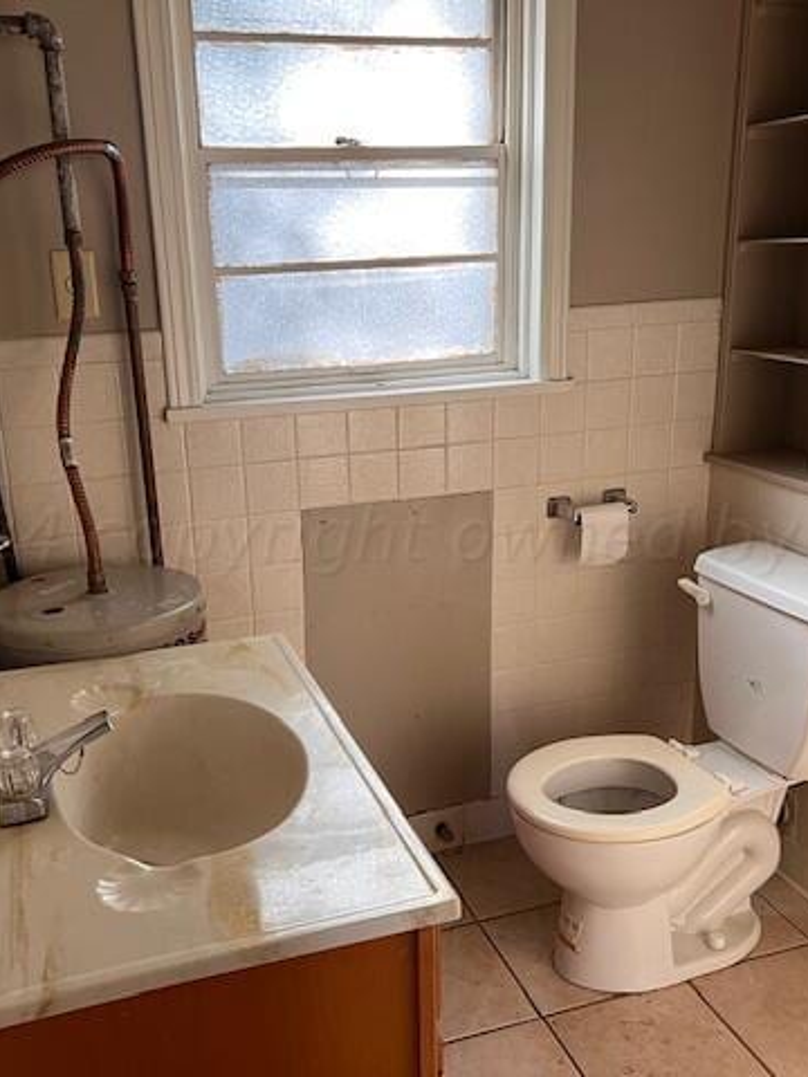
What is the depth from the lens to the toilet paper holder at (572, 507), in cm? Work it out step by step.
Opposite edges: (545, 515), (637, 502)
Physical span parallel to the image plane ≈ 22.0 cm
Apparent span = √((637 − 545)² + (515 − 502)²) = 93 px
Focal length ≈ 1070 px
Depth = focal length × physical span / apparent span = 1070 × 22.0 / 93 = 253.1 cm
